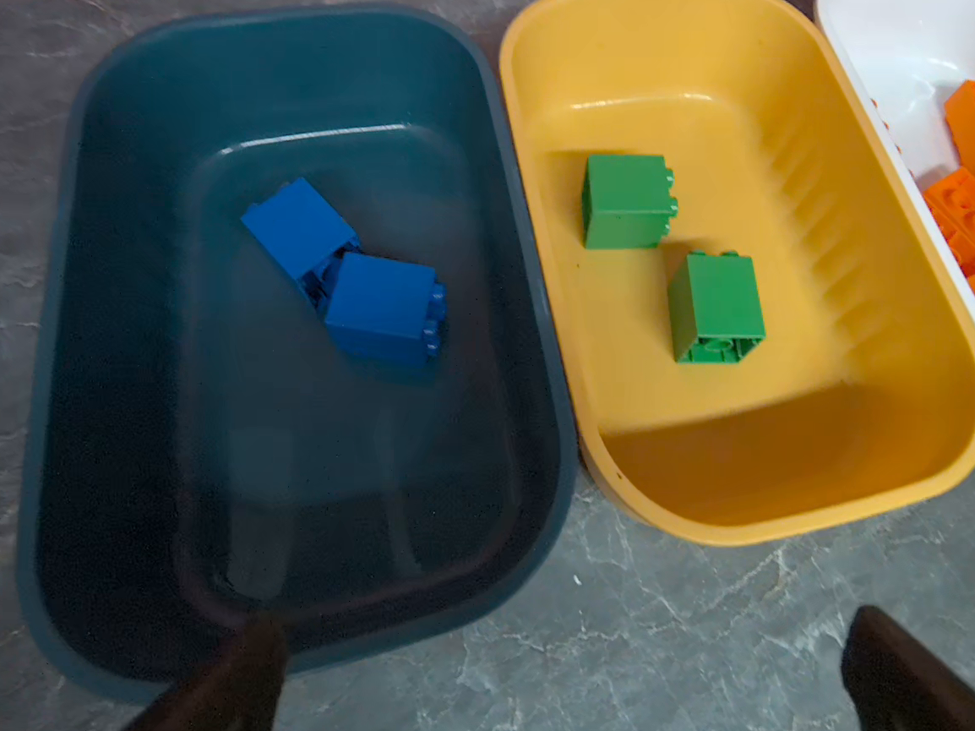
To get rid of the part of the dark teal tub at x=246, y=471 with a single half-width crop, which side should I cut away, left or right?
Left
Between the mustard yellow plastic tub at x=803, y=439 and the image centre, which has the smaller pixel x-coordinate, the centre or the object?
The centre
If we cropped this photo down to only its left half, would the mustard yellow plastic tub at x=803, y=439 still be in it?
No
